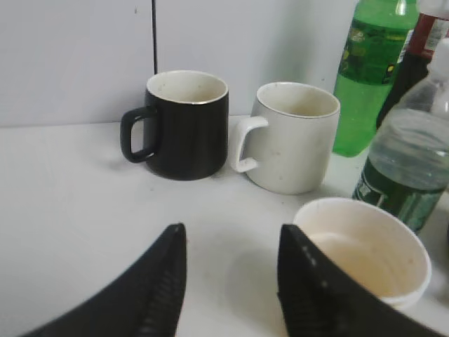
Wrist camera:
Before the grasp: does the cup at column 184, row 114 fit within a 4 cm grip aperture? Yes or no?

no

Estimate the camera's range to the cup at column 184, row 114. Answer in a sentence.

Seen from the camera, the cup at column 184, row 114 lies at a depth of 31.3 cm.

